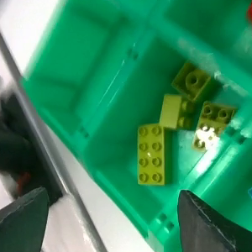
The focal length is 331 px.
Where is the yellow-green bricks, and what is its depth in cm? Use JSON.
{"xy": [150, 154], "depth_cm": 34.5}
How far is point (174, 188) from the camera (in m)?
0.346
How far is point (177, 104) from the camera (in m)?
0.316
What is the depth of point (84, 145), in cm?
32.5
